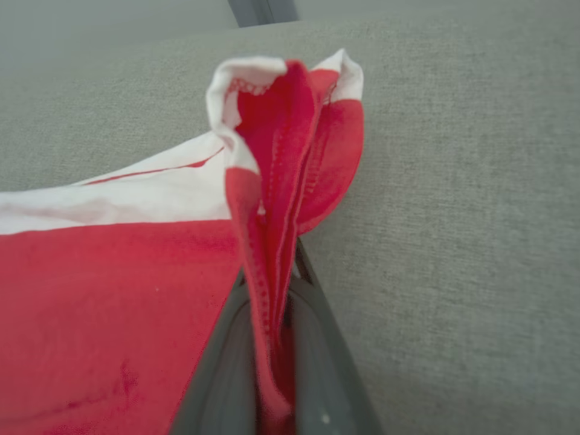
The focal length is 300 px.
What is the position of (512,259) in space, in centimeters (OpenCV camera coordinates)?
(8.0, 1.5, 11.3)

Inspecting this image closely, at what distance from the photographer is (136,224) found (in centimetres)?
13.7

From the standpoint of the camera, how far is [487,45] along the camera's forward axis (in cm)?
15.5

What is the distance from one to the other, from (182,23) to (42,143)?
46.0 centimetres

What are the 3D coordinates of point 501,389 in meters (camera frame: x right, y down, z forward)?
(0.068, 0.056, 0.099)

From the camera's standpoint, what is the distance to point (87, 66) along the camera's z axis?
0.848 ft

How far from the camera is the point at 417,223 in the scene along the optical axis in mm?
125

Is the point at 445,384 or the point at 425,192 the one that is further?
the point at 425,192

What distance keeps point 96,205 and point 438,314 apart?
157 millimetres

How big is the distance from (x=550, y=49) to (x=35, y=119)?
354 millimetres

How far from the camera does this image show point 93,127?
205 mm

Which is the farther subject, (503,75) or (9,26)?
(9,26)

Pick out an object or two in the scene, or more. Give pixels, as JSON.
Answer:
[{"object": "white side band", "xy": [95, 207]}]

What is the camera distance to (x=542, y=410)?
9.5 cm

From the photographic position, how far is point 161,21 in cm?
54.9

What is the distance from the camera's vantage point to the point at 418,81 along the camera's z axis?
15.4 cm

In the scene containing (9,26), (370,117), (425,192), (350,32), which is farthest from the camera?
(9,26)

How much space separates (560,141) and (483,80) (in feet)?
0.144
